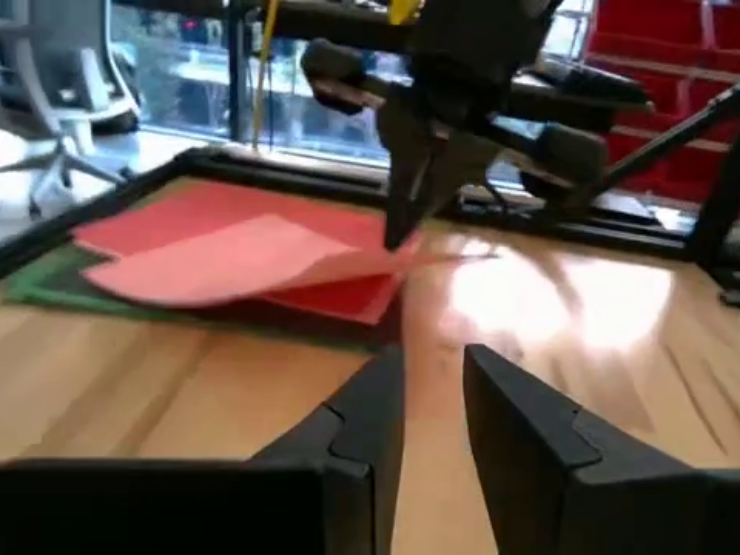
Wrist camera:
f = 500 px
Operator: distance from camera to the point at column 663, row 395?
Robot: Seen from the camera, the point at column 663, row 395 lies at a depth of 40.2cm.
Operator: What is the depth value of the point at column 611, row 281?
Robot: The range from the camera to the point at column 611, row 281 is 58.1cm.
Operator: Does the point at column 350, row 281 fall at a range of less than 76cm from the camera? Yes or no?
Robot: Yes
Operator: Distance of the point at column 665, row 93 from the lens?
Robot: The camera is separated from the point at column 665, row 93 by 245.7cm.
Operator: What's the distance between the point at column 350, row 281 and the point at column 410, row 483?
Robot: A string stretched from the point at column 350, row 281 to the point at column 410, row 483 would measure 24.2cm.
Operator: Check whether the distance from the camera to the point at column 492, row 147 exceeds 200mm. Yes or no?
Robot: Yes
